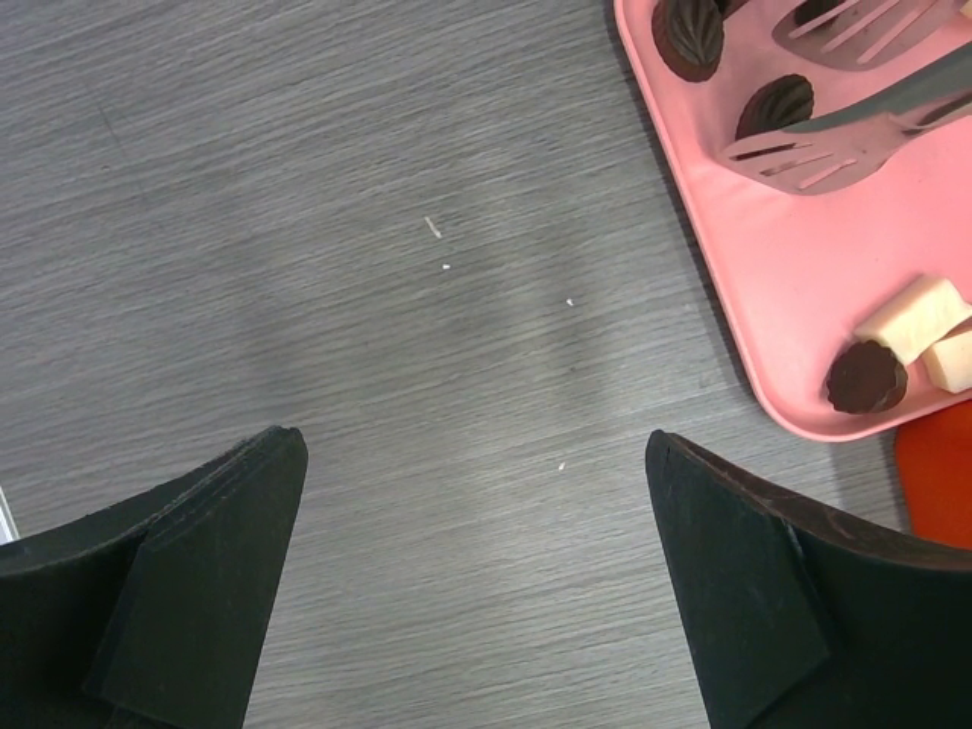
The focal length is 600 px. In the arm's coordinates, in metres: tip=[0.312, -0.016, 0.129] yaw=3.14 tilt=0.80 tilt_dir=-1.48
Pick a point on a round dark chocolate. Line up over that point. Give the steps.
Round dark chocolate: at (687, 26)
Where the gripper would land: (501, 387)
Error right in the picture: about 0.073 m
Error up in the picture: about 0.141 m
Picture right, in the arm's axes = (cos(yaw), sin(yaw)) = (cos(3.14), sin(3.14)) = (-1.000, 0.002)
Picture up, in the arm's axes = (-sin(yaw), cos(yaw)) = (-0.002, -1.000)
Move = error right * picture right + error up * picture up = 0.073 * (-1.000, 0.002) + 0.141 * (-0.002, -1.000) = (-0.073, -0.141) m
New position = tip + move = (0.312, -0.016) + (-0.073, -0.141) = (0.239, -0.157) m
Length of the move = sqrt((-0.073)^2 + (-0.141)^2) = 0.159 m
Lined up to begin with (within 0.02 m)? 0.159 >= 0.02, so no
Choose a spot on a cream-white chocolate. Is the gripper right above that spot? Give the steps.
Cream-white chocolate: at (930, 307)
Where the gripper would land: (501, 387)
Error right in the picture: about 0.168 m
Error up in the picture: about 0.034 m
Picture right, in the arm's axes = (cos(yaw), sin(yaw)) = (cos(3.14), sin(3.14)) = (-1.000, 0.002)
Picture up, in the arm's axes = (-sin(yaw), cos(yaw)) = (-0.002, -1.000)
Move = error right * picture right + error up * picture up = 0.168 * (-1.000, 0.002) + 0.034 * (-0.002, -1.000) = (-0.168, -0.034) m
New position = tip + move = (0.312, -0.016) + (-0.168, -0.034) = (0.144, -0.050) m
Length of the move = sqrt((-0.168)^2 + (-0.034)^2) = 0.171 m
Lined up (within 0.02 m)? 0.171 >= 0.02, so no
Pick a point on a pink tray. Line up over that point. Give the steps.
Pink tray: at (801, 266)
Where the gripper would land: (501, 387)
Error right in the picture: about 0.124 m
Error up in the picture: about 0.051 m
Picture right, in the arm's axes = (cos(yaw), sin(yaw)) = (cos(3.14), sin(3.14)) = (-1.000, 0.002)
Picture up, in the arm's axes = (-sin(yaw), cos(yaw)) = (-0.002, -1.000)
Move = error right * picture right + error up * picture up = 0.124 * (-1.000, 0.002) + 0.051 * (-0.002, -1.000) = (-0.124, -0.051) m
New position = tip + move = (0.312, -0.016) + (-0.124, -0.051) = (0.188, -0.067) m
Length of the move = sqrt((-0.124)^2 + (-0.051)^2) = 0.134 m
Lined up to begin with (within 0.02 m)? 0.134 >= 0.02, so no
